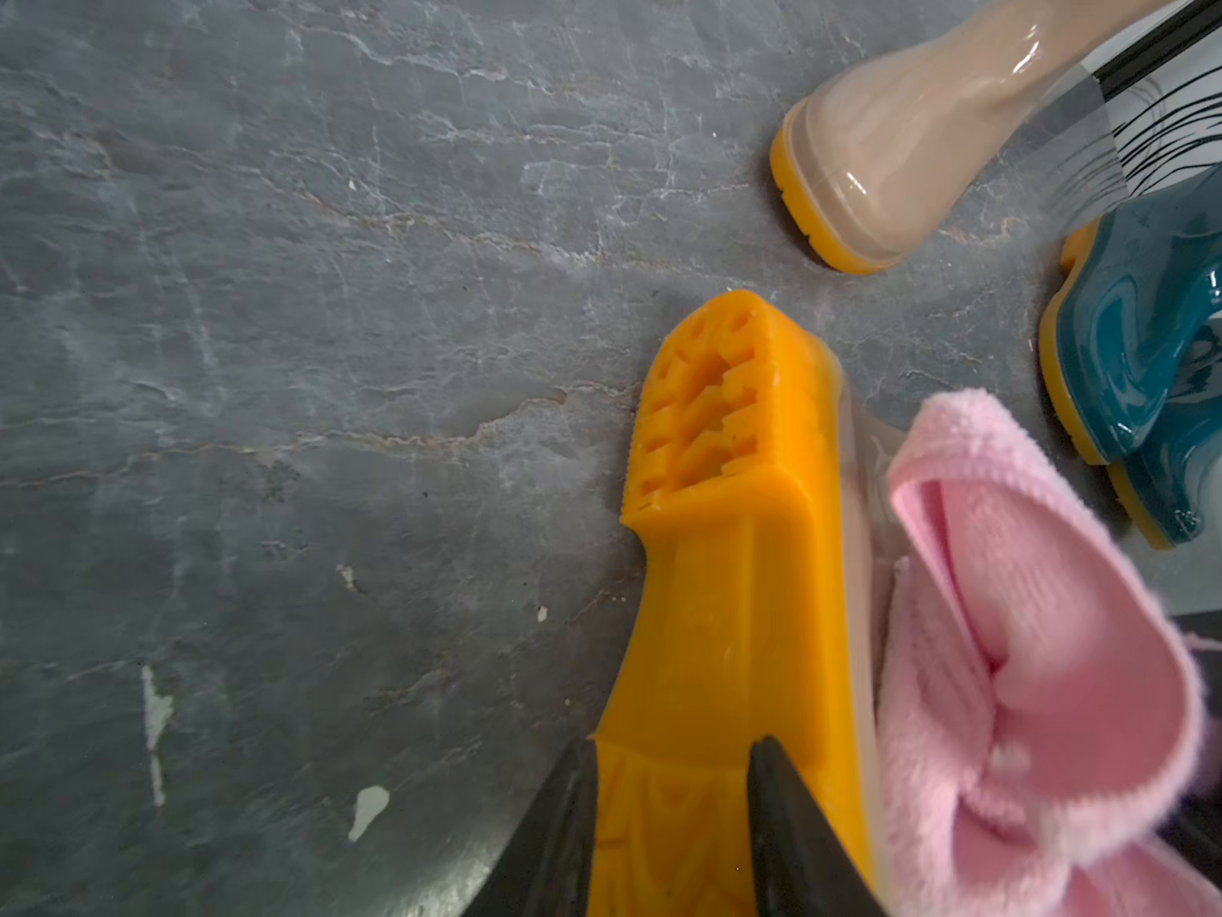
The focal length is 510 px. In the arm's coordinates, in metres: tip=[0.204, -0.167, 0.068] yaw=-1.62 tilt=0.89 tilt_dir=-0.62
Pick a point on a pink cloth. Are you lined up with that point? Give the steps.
Pink cloth: at (998, 660)
Going straight down, the gripper lands at: (552, 700)
Error right in the image: about 0.086 m
Error up in the image: about 0.011 m
Image right, in the arm's axes = (cos(yaw), sin(yaw)) = (cos(-1.62), sin(-1.62)) = (-0.049, -0.999)
Image up, in the arm's axes = (-sin(yaw), cos(yaw)) = (0.999, -0.049)
Move = error right * image right + error up * image up = 0.086 * (-0.049, -0.999) + 0.011 * (0.999, -0.049) = (0.007, -0.086) m
Goal = tip + move = (0.204, -0.167) + (0.007, -0.086) = (0.211, -0.253) m
Distance to move = sqrt(0.007^2 + (-0.086)^2) = 0.086 m
Lined up (within 0.02 m)? 0.086 >= 0.02, so no
